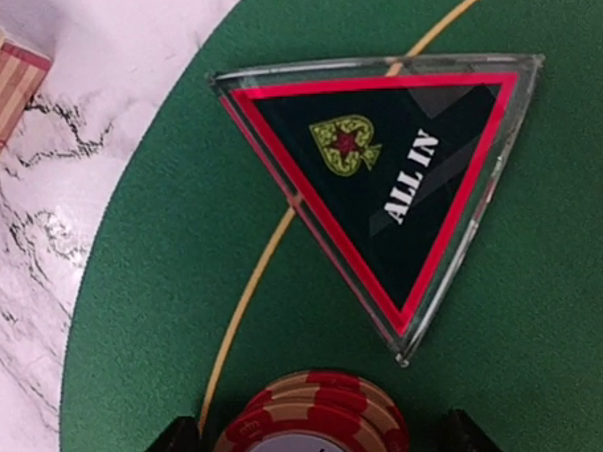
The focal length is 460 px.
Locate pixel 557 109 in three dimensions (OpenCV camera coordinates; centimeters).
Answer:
(5.8, -2.6, 9.0)

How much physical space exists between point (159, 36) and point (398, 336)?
3.35 inches

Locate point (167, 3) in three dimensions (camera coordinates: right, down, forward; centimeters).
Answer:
(-3.2, -5.2, 9.5)

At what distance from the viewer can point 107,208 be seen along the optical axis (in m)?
0.097

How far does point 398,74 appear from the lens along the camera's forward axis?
0.286 ft

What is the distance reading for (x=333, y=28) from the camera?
0.092 m

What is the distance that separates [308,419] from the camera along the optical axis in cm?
8.7

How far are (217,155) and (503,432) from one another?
9.3 centimetres

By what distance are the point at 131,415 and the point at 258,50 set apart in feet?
0.295

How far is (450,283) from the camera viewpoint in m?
0.091

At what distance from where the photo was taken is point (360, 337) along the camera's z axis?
9.5 cm

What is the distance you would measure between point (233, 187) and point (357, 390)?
50 mm

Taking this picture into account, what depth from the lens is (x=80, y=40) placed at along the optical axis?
9.6 cm

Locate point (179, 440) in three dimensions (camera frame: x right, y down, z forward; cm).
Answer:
(-2.5, 4.3, 8.3)

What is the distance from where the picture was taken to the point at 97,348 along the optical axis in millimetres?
99

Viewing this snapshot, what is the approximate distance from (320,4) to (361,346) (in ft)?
0.246

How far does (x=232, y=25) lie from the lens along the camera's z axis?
0.306 feet
